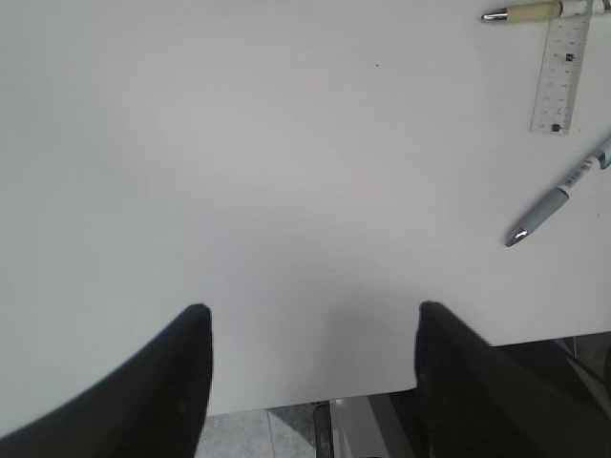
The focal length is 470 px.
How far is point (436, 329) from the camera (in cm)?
10.3
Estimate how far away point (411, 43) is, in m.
0.344
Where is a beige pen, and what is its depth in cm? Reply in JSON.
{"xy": [508, 16], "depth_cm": 33.8}
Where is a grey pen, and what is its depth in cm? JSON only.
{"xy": [599, 159], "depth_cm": 34.5}
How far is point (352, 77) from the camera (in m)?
0.345
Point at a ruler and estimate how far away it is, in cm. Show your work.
Position in the image: (567, 32)
Edges: (543, 62), (580, 69)
Size in the image = sqrt((580 - 543)**2 + (69 - 62)**2) = 38 px
Real size ~ 2.8 cm
Distance = focal length * real size / size in the image = 470 * 2.8 / 38 = 34.6 cm
